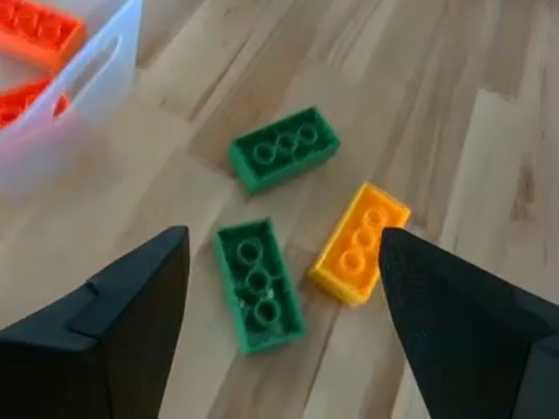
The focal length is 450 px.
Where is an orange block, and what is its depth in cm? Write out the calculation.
Pixel: (361, 242)
Edge pixels: (332, 297), (391, 196)
Size in the image = sqrt((391 - 332)**2 + (297 - 196)**2) = 117 px
Actual size ~ 6.9 cm
Depth = focal length * actual size / size in the image = 450 * 6.9 / 117 = 26.5 cm
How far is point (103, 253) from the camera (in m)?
0.249
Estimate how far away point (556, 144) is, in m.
0.344
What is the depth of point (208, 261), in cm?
25.8
